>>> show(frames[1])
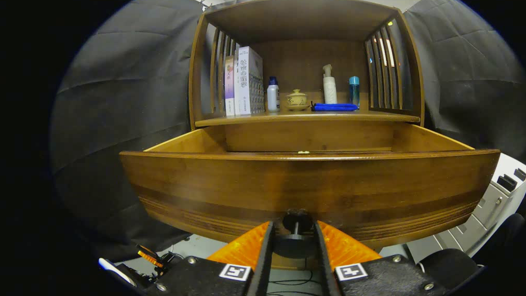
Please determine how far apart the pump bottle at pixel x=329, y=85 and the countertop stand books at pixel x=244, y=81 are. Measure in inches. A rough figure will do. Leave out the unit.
11
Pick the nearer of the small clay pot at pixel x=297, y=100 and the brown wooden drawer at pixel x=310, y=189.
brown wooden drawer
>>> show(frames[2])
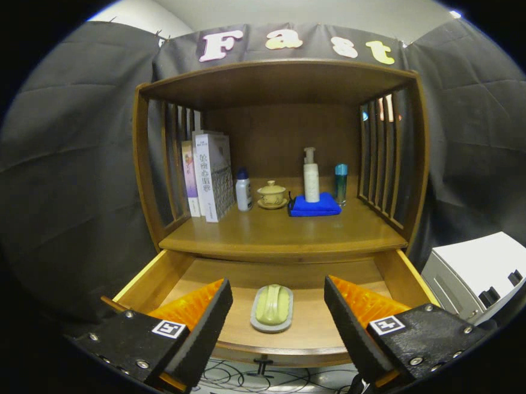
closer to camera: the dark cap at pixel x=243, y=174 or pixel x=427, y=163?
pixel x=427, y=163
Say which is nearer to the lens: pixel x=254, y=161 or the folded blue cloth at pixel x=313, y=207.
folded blue cloth at pixel x=313, y=207
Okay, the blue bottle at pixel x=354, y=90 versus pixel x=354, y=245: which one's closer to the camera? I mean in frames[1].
pixel x=354, y=245
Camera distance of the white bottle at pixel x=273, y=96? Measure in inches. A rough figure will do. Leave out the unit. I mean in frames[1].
21
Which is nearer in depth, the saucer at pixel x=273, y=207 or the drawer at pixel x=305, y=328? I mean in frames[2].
drawer
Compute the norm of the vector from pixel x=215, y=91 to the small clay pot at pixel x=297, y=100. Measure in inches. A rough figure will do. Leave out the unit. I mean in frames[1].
10
